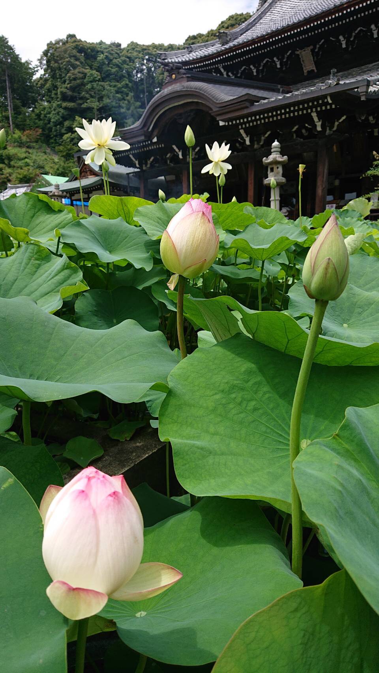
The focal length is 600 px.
The straight-line distance between the pink lotus bud @ <96, 545> and the small lotus bud @ <326, 264> is 15.1 inches.
The pink lotus bud @ <96, 545> is roughly 3.6 inches across.
Looking at the pink lotus bud @ <96, 545> and the large lotus leaf @ <207, 581>, the camera sits closer to the pink lotus bud.
A grasp on the small lotus bud @ <326, 264> requires a jaw opening of about 1.9 inches.
